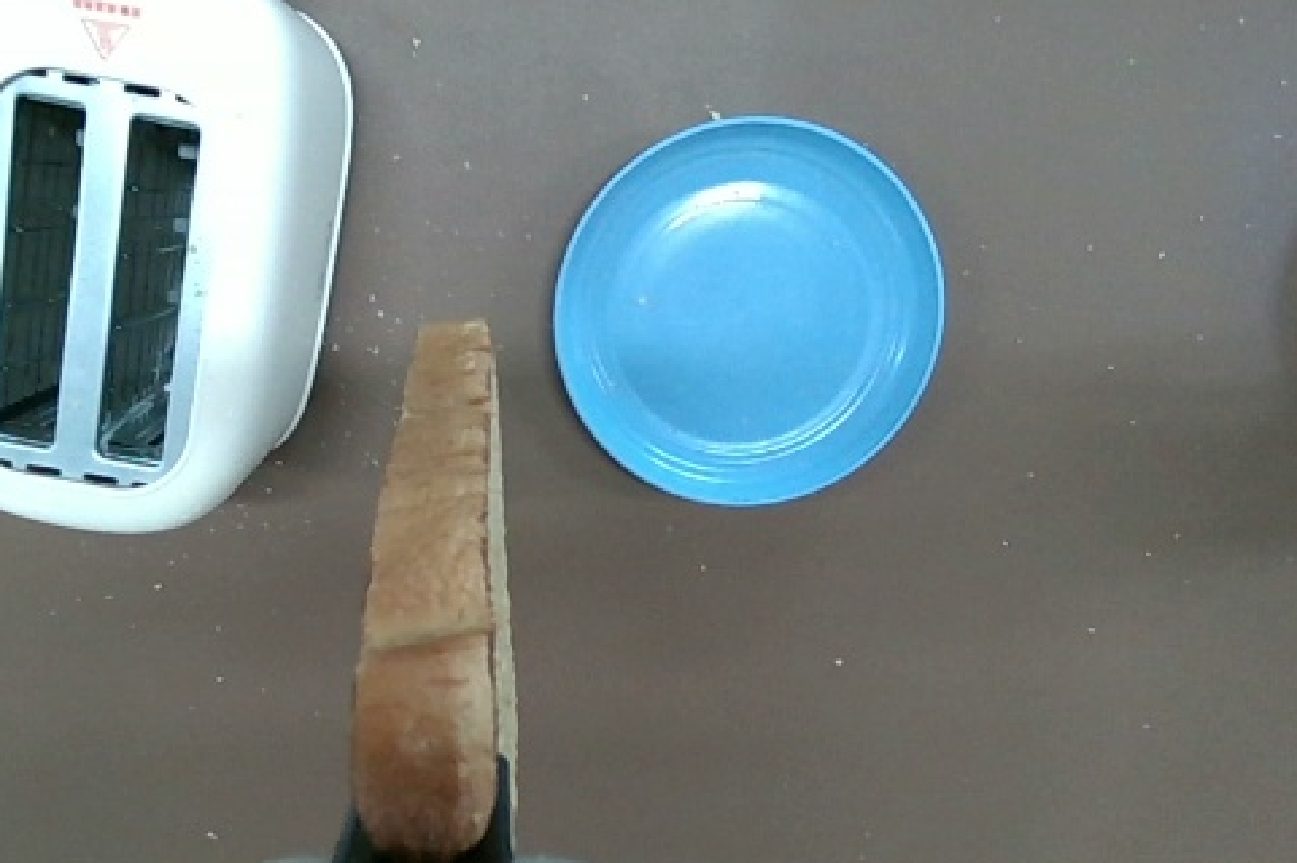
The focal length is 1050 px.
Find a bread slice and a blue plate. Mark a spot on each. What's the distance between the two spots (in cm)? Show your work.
Bread slice: pixel (432, 691), depth ≈ 13.3 cm
Blue plate: pixel (750, 287), depth ≈ 54.1 cm
Gap in the image plane ≈ 17.3 cm
Depth gap = 54.1 − 13.3 = 40.8 cm
Distance = √(gap in the image plane² + depth gap²) = √(17.3² + 40.8²) = 44.3 cm
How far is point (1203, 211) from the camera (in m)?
0.548
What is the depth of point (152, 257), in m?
0.415
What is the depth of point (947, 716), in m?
0.607
